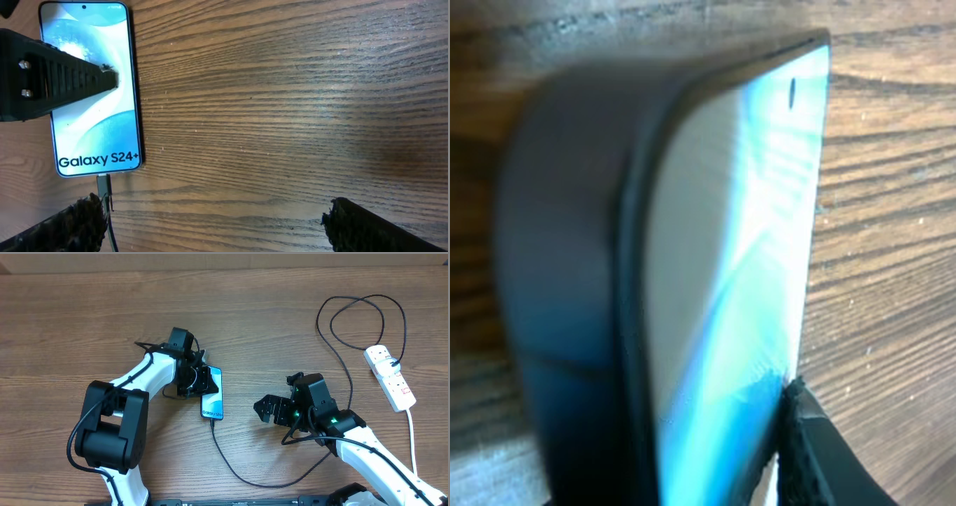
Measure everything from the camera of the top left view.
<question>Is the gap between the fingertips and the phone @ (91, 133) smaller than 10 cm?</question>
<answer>No</answer>
